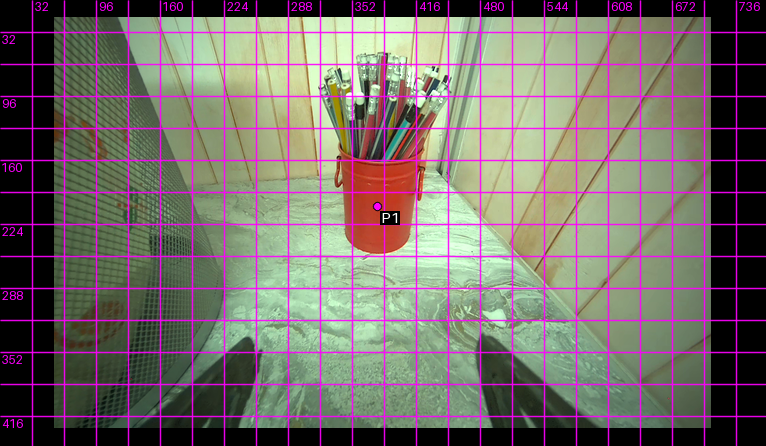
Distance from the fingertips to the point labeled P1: 0.17 metres.
